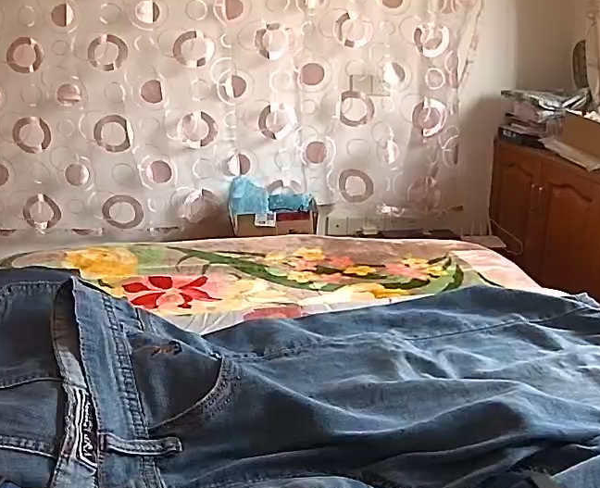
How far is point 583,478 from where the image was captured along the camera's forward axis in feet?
0.947

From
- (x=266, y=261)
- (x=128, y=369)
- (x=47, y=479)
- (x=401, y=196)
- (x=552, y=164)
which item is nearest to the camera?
(x=47, y=479)

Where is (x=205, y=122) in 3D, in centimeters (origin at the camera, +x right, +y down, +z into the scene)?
(-34.5, -45.5, 208.8)

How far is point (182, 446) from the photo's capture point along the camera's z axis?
348 millimetres

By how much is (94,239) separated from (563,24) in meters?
2.169

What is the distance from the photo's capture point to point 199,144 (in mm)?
2110

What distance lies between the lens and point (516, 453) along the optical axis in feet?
1.052

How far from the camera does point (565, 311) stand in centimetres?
55.2

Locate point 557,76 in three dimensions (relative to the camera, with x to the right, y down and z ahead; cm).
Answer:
(112.8, -76.5, 228.5)

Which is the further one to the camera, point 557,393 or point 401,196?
point 401,196

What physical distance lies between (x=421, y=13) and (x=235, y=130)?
858mm

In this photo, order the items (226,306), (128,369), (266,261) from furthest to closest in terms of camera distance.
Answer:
(266,261)
(226,306)
(128,369)

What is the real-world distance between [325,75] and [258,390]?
189.3 centimetres

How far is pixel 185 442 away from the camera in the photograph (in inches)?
13.77

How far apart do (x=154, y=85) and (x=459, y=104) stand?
1.191 m

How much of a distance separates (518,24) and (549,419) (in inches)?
88.85

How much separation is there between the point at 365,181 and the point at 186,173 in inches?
27.10

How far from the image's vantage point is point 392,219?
7.580ft

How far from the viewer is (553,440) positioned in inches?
13.06

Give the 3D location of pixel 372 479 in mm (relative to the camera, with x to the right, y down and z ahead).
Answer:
(45, 140, 323)

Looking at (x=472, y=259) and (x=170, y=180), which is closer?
(x=472, y=259)

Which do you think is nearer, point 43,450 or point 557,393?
point 43,450

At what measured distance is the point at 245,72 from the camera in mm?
2060
